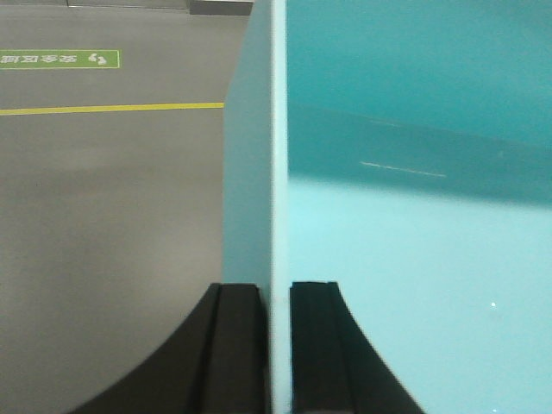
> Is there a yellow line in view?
Yes, a yellow line is visible at the upper left.
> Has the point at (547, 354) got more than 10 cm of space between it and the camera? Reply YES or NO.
YES
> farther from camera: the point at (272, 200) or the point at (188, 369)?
The point at (272, 200)
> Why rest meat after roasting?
Resting helps the meat keep its juices when it is cut.
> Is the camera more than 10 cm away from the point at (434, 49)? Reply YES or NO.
YES
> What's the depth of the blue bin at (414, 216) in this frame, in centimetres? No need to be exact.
24 cm
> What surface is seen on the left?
A smooth grey floor
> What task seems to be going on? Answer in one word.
Grasping
